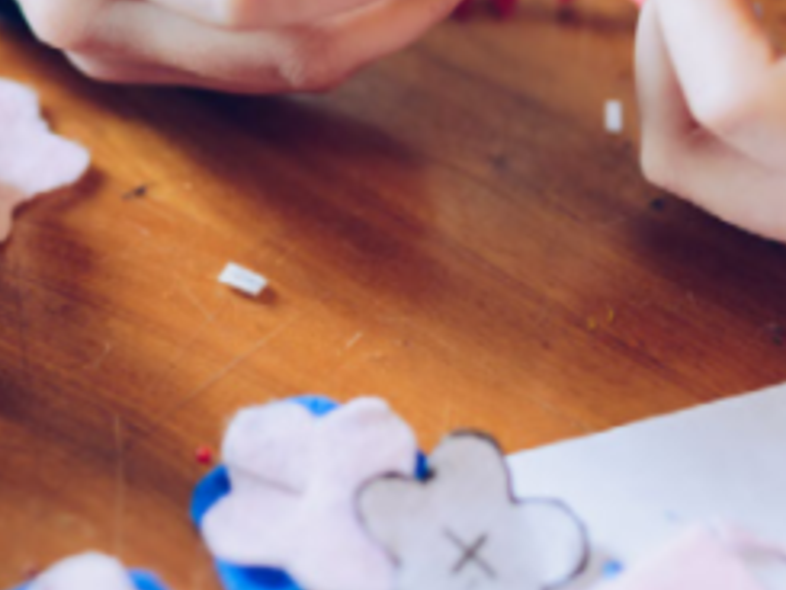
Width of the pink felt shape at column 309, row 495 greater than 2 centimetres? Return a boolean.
true
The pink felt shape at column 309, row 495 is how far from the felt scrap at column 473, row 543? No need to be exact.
4 centimetres
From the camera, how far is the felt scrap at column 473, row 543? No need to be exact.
42 centimetres
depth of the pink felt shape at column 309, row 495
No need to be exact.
42 centimetres
